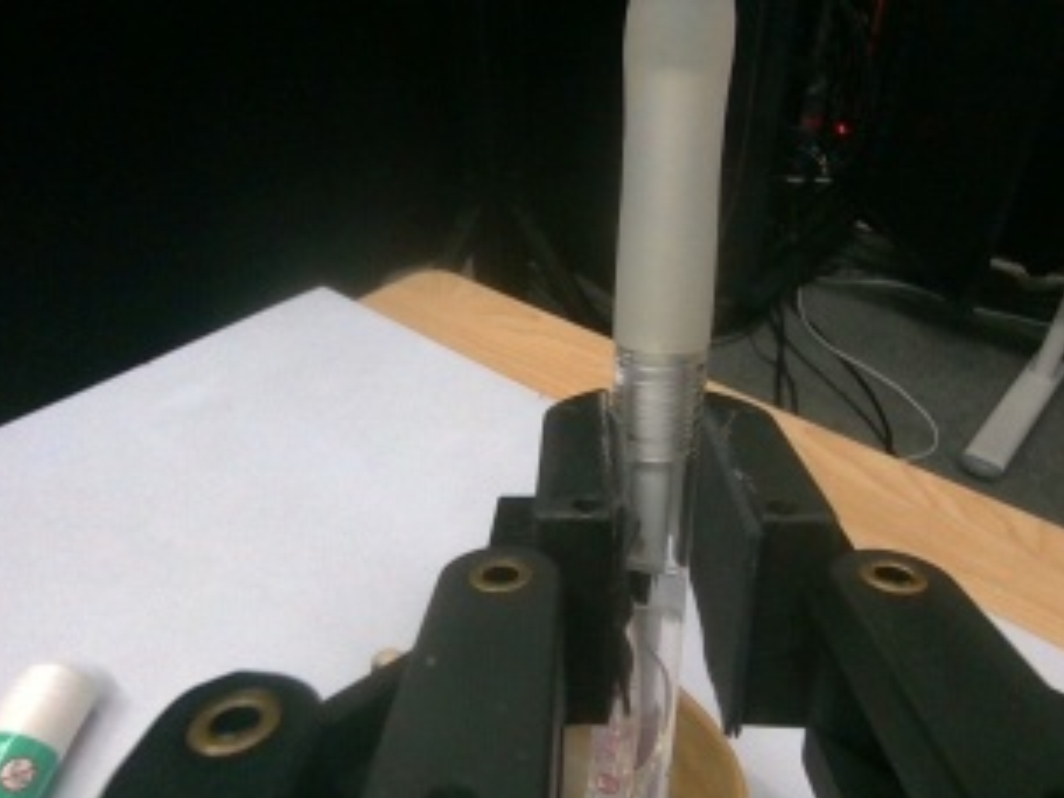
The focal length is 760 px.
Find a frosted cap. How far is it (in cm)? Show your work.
Position in the image: (50, 701)
Endpoints: (12, 688), (81, 723)
Size in the image = sqrt((81 - 12)^2 + (723 - 688)^2) = 77 px
Physical size ≈ 2.4 cm
Distance = focal length * physical size / size in the image = 760 * 2.4 / 77 = 23.7 cm
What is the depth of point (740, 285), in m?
1.583
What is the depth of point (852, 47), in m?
1.745
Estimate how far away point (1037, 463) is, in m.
1.351
